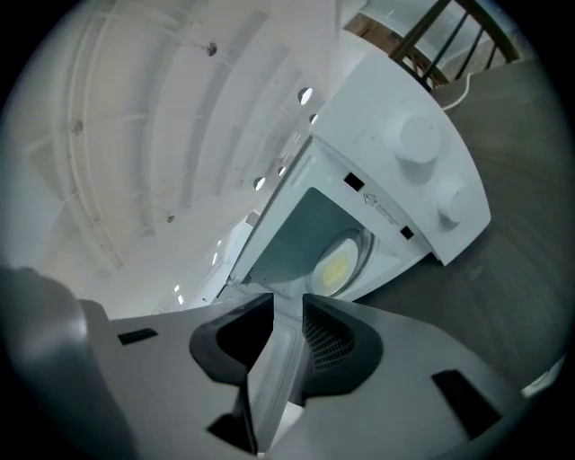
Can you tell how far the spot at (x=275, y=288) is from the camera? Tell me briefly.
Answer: Around 355 mm.
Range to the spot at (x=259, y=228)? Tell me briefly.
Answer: Somewhere near 203 mm.
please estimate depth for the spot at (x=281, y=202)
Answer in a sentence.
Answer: It's about 173 mm away.
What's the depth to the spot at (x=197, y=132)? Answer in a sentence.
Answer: It's about 2508 mm away.
